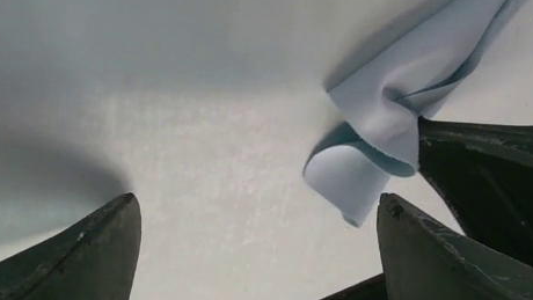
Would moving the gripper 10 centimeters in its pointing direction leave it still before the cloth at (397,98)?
Nope

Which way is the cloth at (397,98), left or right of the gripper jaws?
From what I can see, right.

